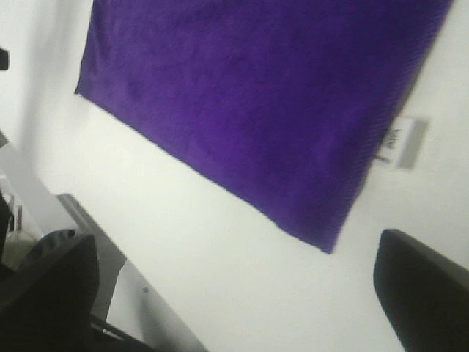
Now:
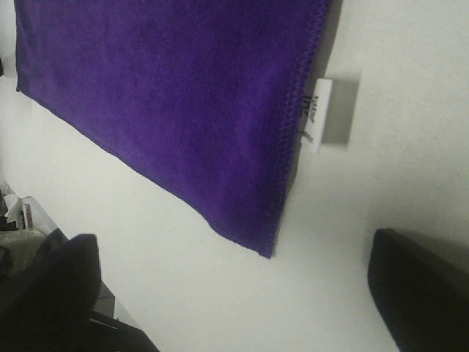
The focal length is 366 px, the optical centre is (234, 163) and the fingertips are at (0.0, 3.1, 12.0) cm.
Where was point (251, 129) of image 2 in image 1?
[330, 149]
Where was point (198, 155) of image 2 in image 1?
[272, 166]
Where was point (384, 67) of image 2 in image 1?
[451, 116]
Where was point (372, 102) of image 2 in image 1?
[438, 139]
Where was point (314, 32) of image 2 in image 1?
[401, 83]
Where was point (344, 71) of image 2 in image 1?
[418, 114]
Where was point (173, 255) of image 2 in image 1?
[229, 251]
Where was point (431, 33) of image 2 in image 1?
out of view
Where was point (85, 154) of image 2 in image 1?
[147, 158]
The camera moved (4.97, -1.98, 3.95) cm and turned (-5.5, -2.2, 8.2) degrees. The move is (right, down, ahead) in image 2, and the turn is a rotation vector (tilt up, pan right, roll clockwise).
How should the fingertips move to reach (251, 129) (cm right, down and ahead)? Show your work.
Same point in image 1: (330, 149)
Lens distortion: small
With the camera's turn undone = (330, 149) rotated by (5.5, 2.2, -8.2) degrees = (341, 98)
Parallax in x = 341 - 251 = 90 px
Pixels from centre = 341 - 234 = 107 px
Depth = (focal length × move right - pixels from centre × move ahead) / parallax = (366 × 4.97 - 107 × 3.95) / 90 = (1819.02 - 422.65) / 90 = 1396.37 / 90 = 15.5 cm
Right of the camera = (x - centre x) × depth / focal length = (251 - 234) × 15.5 / 366 = 0.7 cm
Down from the camera = (y - centre y) × depth / focal length = (129 - 163) × 15.5 / 366 = -1.4 cm
Offset = (right, down, depth) - fingertips = (0.7, -1.4, 15.5) - (0.0, 3.1, 12.0) = (0.7, -4.5, 3.5) cm
Would closing now pinch that exact spot? no
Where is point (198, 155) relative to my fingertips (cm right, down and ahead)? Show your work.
Same point in image 1: (272, 166)
Lens distortion: small
With the camera's turn undone = (272, 166) rotated by (5.5, 2.2, -8.2) degrees = (284, 124)
Parallax in x = 284 - 198 = 86 px
Pixels from centre = 284 - 234 = 50 px
Depth = (focal length × move right - pixels from centre × move ahead) / parallax = (366 × 4.97 - 50 × 3.95) / 86 = (1819.02 - 197.5) / 86 = 1621.52 / 86 = 18.9 cm
Right of the camera = (x - centre x) × depth / focal length = (198 - 234) × 18.9 / 366 = -1.9 cm
Down from the camera = (y - centre y) × depth / focal length = (155 - 163) × 18.9 / 366 = -0.4 cm
Offset = (right, down, depth) - fingertips = (-1.9, -0.4, 18.9) - (0.0, 3.1, 12.0) = (-1.9, -3.5, 6.9) cm
Would closing now pinch that exact spot? no
